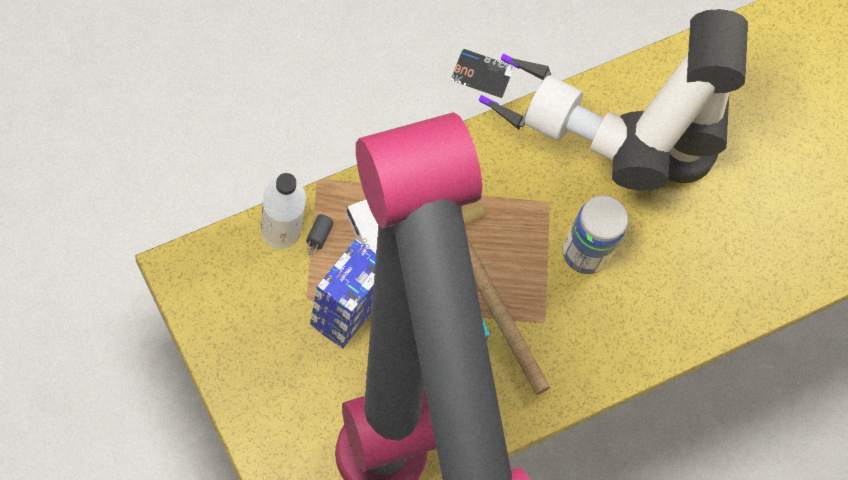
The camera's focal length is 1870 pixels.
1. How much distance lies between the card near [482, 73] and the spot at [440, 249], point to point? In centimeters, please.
Approximately 87 centimetres.
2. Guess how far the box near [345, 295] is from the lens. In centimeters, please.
Approximately 269 centimetres.
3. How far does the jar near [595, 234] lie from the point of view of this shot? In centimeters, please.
Approximately 280 centimetres.
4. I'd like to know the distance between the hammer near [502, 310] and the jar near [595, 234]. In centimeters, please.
Approximately 19 centimetres.
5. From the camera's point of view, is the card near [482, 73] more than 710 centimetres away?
No.
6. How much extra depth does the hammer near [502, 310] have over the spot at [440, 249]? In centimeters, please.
Approximately 83 centimetres.
